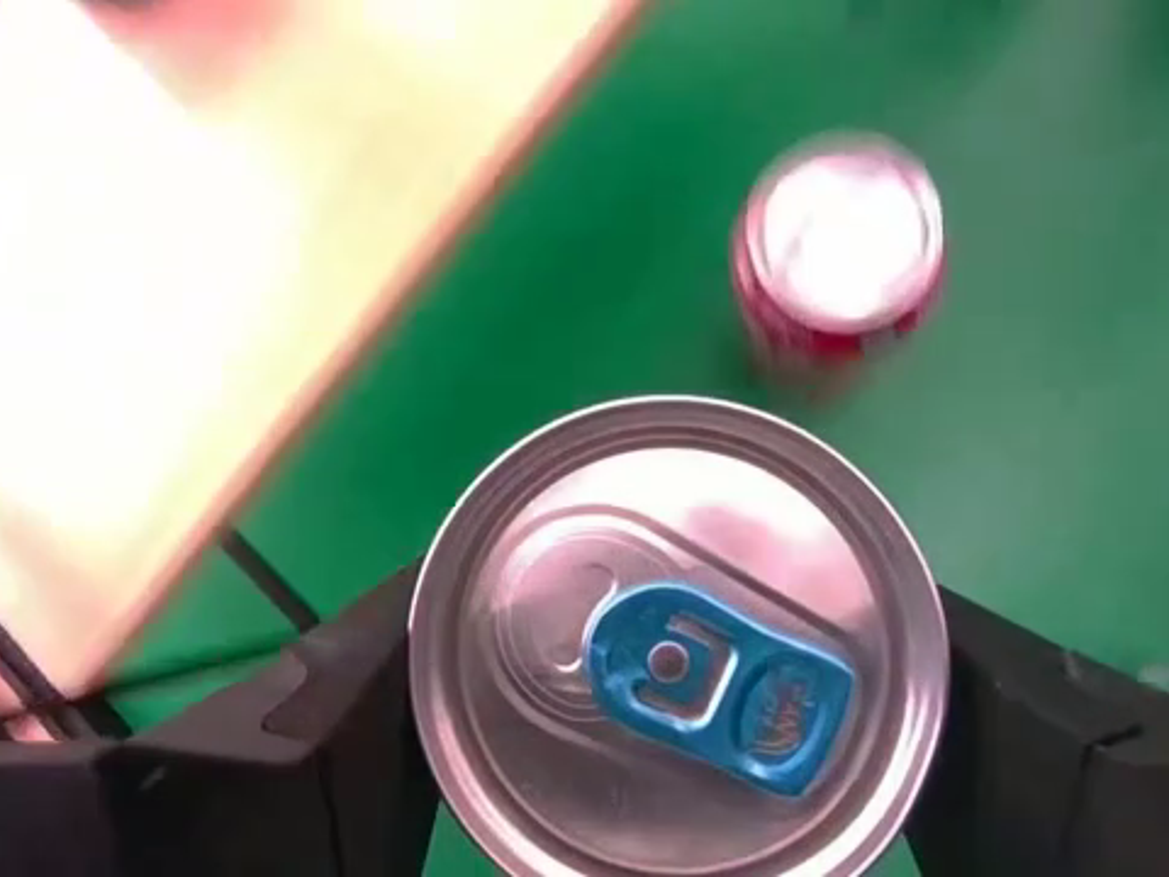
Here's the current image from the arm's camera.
Planning a pinch grasp: is the red Coca-Cola can narrower than the 10 cm finger gap?
(1) Yes
(2) No
1
depth from camera for the red Coca-Cola can
(1) 37.6 cm
(2) 22.9 cm
2
